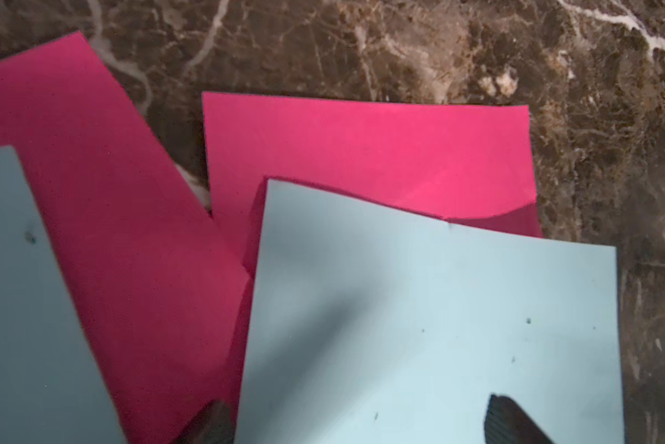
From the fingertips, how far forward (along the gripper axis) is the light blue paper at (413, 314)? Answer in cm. Approximately 4.0 cm.
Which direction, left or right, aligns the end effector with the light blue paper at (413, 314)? Pretty sure it's right.
